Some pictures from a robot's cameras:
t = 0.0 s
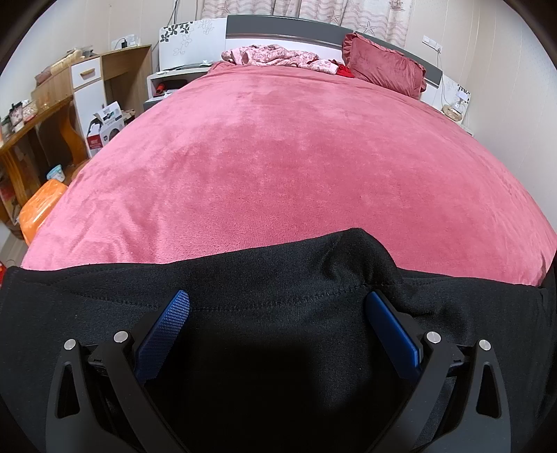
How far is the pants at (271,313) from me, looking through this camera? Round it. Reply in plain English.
Depth: 10 cm.
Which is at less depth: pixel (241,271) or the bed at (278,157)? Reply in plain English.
Pixel (241,271), I think.
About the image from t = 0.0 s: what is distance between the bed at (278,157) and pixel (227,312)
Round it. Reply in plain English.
Just about 16 cm.
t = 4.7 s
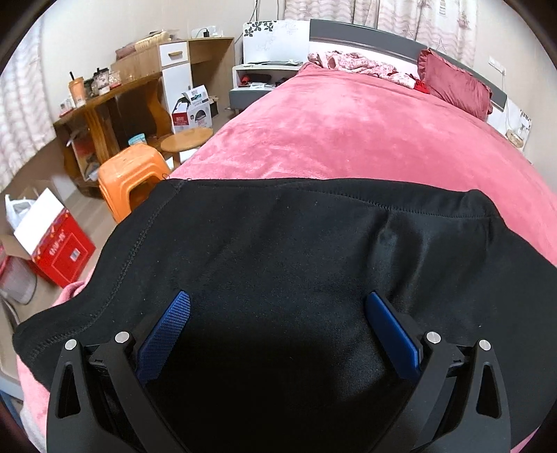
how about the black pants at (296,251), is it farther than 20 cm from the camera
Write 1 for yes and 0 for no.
0
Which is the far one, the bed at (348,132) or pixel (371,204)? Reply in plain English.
the bed at (348,132)
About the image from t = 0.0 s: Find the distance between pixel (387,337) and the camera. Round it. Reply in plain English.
Maybe 8 cm.
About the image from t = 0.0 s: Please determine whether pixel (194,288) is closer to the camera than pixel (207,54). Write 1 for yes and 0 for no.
1
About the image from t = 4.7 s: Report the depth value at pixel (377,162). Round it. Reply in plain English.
Roughly 22 cm from the viewpoint.
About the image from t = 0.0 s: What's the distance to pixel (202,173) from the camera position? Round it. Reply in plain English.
About 18 cm from the camera.
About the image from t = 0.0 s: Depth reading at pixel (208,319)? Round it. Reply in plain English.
Approximately 10 cm.
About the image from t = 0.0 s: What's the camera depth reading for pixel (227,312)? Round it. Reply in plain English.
Looks like 10 cm.
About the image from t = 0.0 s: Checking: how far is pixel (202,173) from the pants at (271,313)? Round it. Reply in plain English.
That's roughly 14 cm.
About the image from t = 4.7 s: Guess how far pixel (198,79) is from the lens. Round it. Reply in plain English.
It's roughly 158 cm from the lens.
